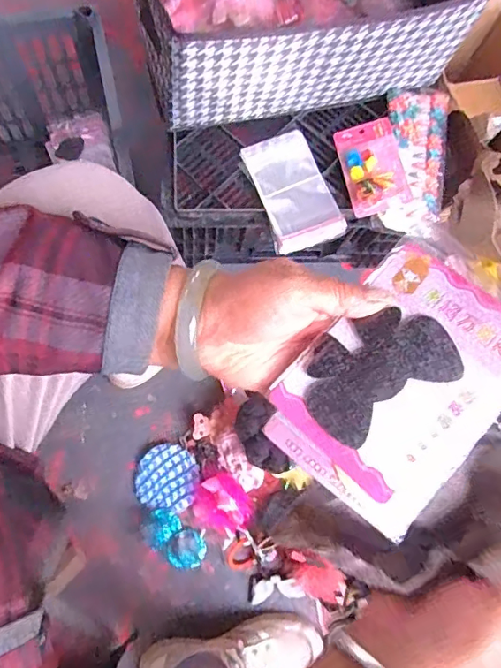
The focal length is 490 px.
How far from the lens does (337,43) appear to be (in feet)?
1.860

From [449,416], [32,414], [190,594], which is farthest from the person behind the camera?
[190,594]

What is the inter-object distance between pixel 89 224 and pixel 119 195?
13.3 centimetres

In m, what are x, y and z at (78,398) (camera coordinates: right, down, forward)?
(-0.272, 0.101, 0.769)

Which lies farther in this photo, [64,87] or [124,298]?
[64,87]

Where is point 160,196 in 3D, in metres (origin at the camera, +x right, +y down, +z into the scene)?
(-0.127, -0.193, 0.671)

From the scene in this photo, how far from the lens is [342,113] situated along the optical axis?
0.746 m

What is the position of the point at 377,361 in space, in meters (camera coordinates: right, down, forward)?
(0.071, 0.015, 0.286)

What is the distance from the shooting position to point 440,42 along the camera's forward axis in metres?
0.631

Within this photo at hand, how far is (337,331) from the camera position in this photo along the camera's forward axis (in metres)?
0.295

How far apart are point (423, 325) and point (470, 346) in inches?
1.01

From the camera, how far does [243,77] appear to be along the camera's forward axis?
586 mm

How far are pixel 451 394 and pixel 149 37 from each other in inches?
23.79

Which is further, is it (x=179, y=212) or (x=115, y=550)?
(x=115, y=550)

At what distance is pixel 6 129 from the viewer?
2.623 feet

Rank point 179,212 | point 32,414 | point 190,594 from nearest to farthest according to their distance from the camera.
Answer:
1. point 32,414
2. point 179,212
3. point 190,594

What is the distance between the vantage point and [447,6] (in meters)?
0.561

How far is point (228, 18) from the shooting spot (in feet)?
2.102

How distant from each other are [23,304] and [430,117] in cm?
65.9

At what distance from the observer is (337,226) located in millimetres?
682

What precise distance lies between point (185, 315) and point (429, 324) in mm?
140

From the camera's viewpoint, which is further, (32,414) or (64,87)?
(64,87)

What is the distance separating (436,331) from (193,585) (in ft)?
2.037
